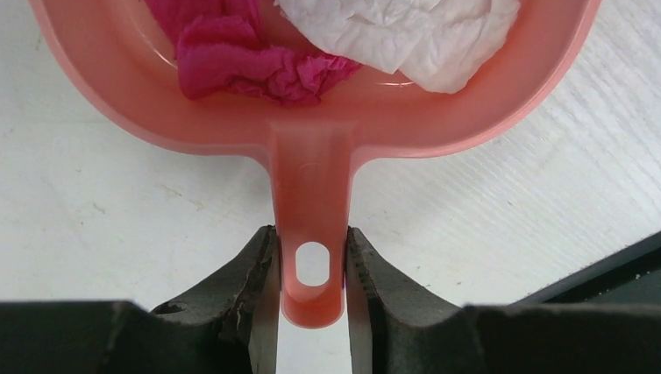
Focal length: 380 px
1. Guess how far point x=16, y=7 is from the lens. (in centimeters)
Estimated at 13 cm.
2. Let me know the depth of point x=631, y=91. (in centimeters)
About 14 cm from the camera.
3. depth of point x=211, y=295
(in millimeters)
Approximately 80 mm.
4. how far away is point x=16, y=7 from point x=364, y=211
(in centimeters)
About 15 cm apart.
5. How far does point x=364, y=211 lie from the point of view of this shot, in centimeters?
Roughly 18 cm.
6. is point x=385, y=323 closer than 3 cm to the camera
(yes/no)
No.
